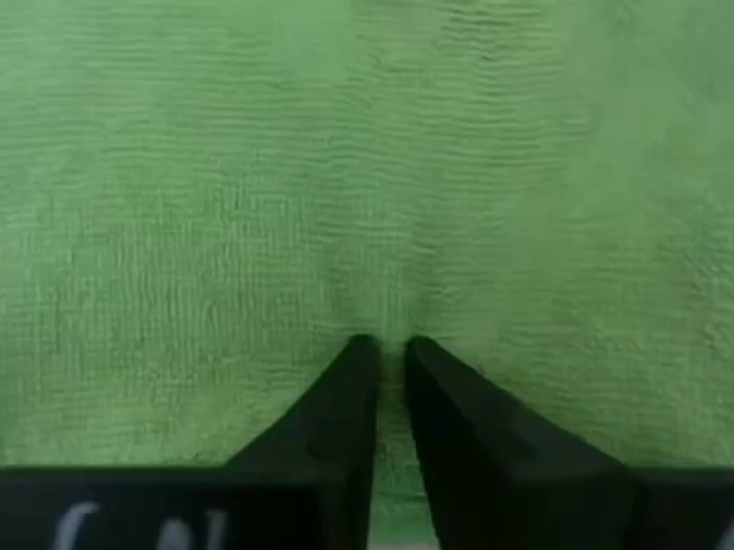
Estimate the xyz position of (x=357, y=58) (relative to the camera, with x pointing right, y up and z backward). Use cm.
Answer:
(-0.2, 4.5, -10.2)

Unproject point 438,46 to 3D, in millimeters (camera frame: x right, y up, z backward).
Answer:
(15, 47, -103)

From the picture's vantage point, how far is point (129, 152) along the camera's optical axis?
3.95 inches

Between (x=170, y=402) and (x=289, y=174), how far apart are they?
0.053 metres

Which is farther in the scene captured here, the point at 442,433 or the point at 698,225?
the point at 698,225

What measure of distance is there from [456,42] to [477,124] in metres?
0.018

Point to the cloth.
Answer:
(387, 350)

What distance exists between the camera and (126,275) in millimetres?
100

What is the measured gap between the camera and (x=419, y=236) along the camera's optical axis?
10.3 cm

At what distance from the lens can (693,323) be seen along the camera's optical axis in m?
0.106

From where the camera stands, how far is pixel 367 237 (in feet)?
0.335

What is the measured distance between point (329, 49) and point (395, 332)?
6.0cm

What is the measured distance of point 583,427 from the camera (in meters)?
0.104

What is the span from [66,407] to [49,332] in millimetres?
16

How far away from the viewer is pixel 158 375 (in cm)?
10.0

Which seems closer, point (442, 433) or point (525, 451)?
point (525, 451)

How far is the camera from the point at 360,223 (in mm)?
102

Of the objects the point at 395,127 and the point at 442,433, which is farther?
the point at 395,127
